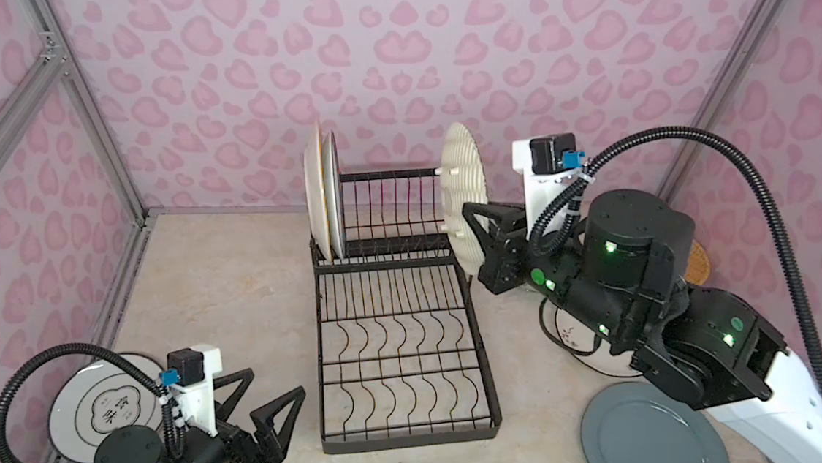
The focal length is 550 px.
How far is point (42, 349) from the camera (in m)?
0.466
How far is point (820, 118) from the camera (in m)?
0.839
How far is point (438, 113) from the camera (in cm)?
108.4
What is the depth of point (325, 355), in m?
0.970
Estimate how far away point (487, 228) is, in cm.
57.0
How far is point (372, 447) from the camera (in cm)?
86.2
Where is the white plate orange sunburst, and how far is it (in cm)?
(337, 223), 92.4 cm
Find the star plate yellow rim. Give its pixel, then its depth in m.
(314, 164), 0.725 m
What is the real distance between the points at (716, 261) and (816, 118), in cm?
33.1
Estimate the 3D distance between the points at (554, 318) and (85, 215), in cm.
92.9
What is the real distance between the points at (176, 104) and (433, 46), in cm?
50.2
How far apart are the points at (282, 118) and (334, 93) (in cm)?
12.1
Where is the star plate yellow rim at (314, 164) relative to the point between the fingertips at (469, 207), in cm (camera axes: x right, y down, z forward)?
-18.0, -6.9, 14.2
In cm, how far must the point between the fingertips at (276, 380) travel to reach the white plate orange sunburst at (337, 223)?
33.7
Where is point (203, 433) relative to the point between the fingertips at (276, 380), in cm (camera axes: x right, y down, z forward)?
-6.2, 3.6, -8.6
